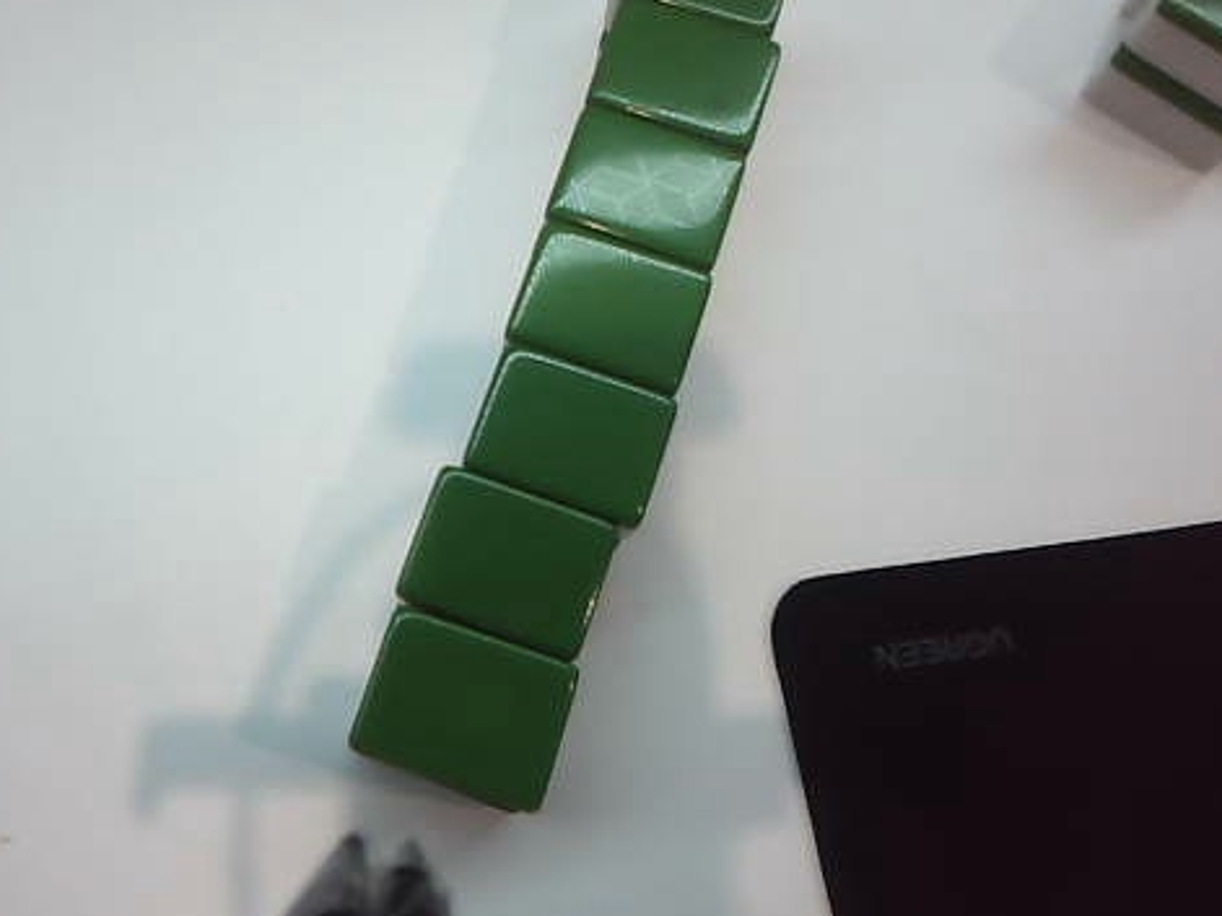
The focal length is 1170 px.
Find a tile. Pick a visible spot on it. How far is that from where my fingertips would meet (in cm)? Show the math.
Where the fingertips would meet: at (373, 890), depth ≈ 9.5 cm
Tile: at (463, 707), depth ≈ 25.6 cm
Forward = object depth - fingertip depth = 25.6 - 9.5 = 16.1 cm
Right of the fingertips ≈ 0.4 cm
Down from the fingertips ≈ 2.5 cm
Straight-line distance = √(forward² + right² + down²) = √(16.1² + 0.4² + 2.5²) = 16.3 cm
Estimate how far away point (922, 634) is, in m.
0.303
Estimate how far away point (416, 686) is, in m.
0.256
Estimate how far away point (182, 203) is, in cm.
33.3
